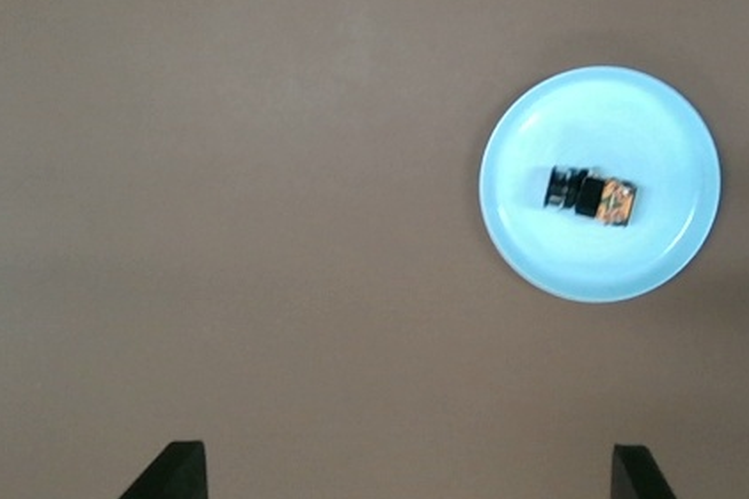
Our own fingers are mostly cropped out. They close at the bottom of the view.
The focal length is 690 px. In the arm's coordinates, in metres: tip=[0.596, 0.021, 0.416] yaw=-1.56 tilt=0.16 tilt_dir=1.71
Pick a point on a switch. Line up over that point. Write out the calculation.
Switch: at (597, 199)
Going straight down, the gripper lands at: (522, 242)
Gap right in the image: about 0.059 m
Gap up in the image: about 0.036 m
Image right, in the arm's axes = (cos(yaw), sin(yaw)) = (cos(-1.56), sin(-1.56)) = (0.011, -1.000)
Image up, in the arm's axes = (-sin(yaw), cos(yaw)) = (1.000, 0.011)
Move = gap right * image right + gap up * image up = 0.059 * (0.011, -1.000) + 0.036 * (1.000, 0.011) = (0.037, -0.059) m
Goal = tip + move = (0.596, 0.021) + (0.037, -0.059) = (0.633, -0.038) m
Length of the move = sqrt(0.037^2 + (-0.059)^2) = 0.070 m
Lined up already (within 0.02 m)? 0.070 >= 0.02, so no
